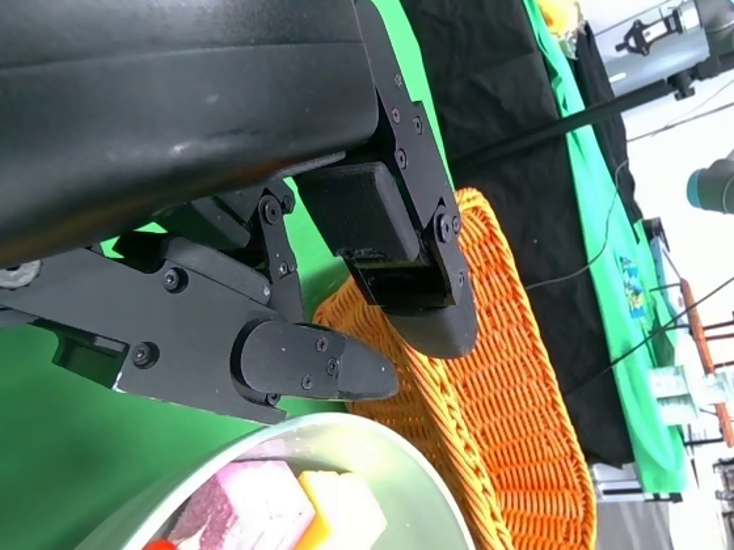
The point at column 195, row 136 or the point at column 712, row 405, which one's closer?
The point at column 195, row 136.
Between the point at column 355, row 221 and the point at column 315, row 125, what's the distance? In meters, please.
0.045 m.
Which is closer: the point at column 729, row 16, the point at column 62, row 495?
The point at column 62, row 495.
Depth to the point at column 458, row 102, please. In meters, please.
0.839 m.
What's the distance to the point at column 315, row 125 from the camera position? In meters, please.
0.079 m.
